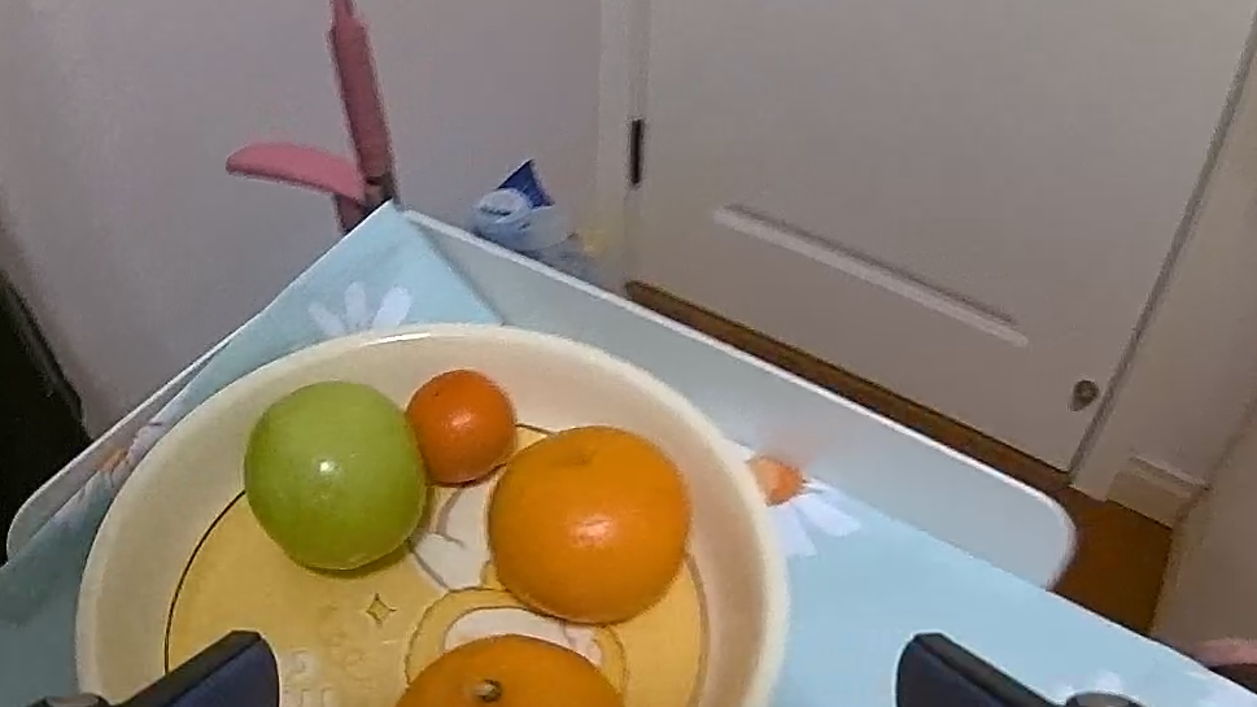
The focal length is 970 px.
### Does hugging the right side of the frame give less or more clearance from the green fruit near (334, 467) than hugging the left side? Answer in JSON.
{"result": "more"}

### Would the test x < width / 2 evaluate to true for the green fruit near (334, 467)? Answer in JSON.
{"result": "yes"}

